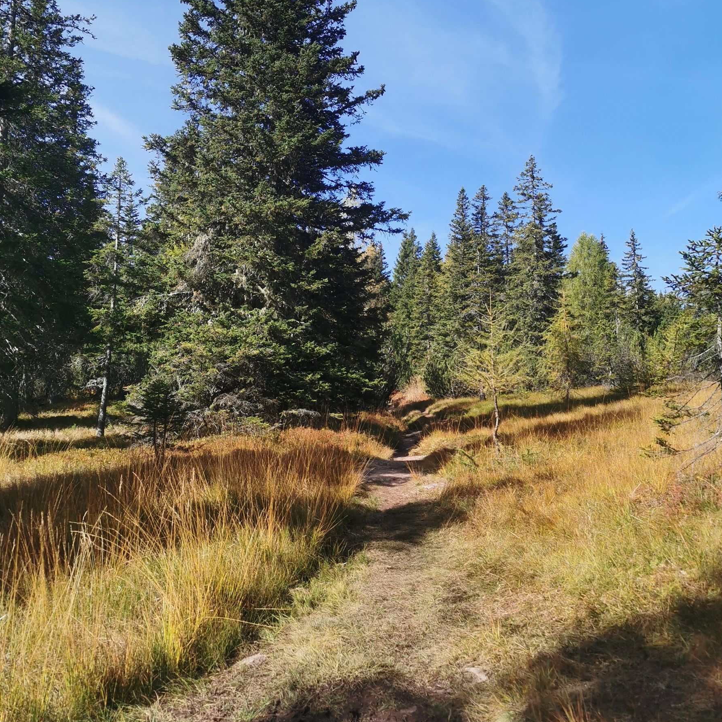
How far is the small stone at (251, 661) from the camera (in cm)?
350.4
